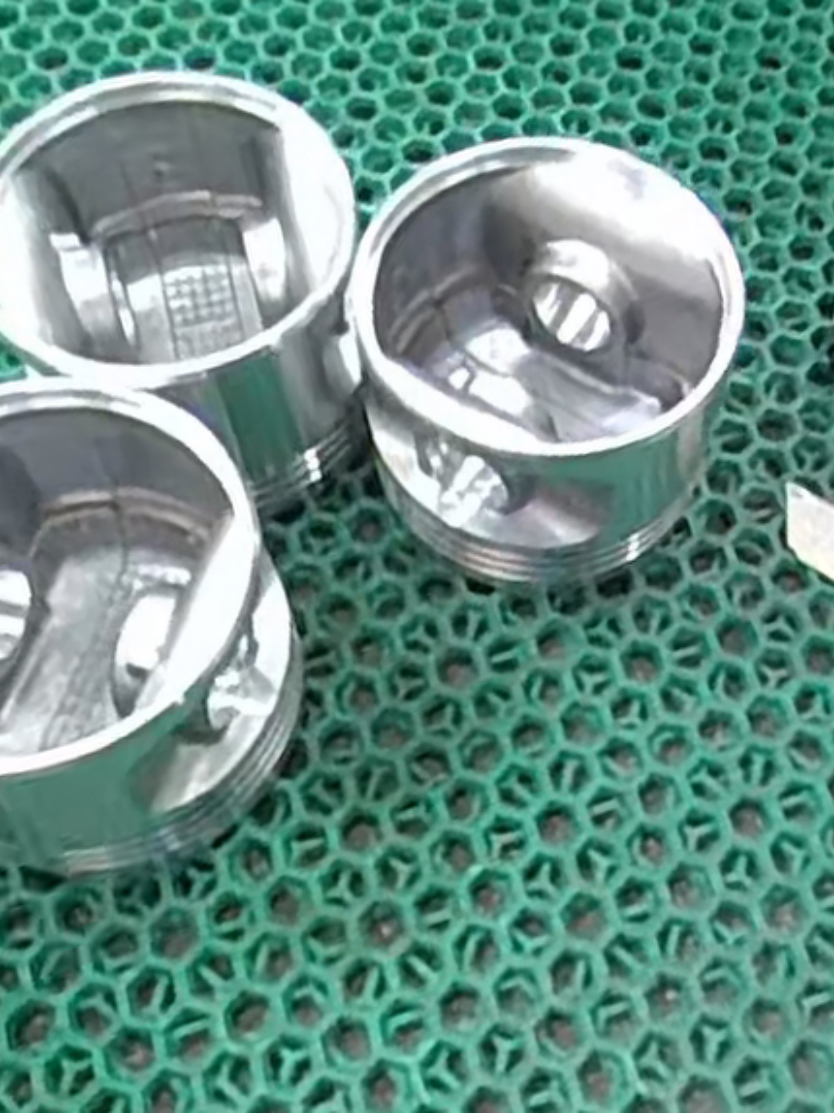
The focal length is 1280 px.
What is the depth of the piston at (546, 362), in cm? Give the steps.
Opposite edges: (546, 136), (546, 587)
Physical size: about 10.2 cm
Size in the image = 587 - 136 = 451 px
Depth = focal length * physical size / size in the image = 1280 * 10.2 / 451 = 28.9 cm
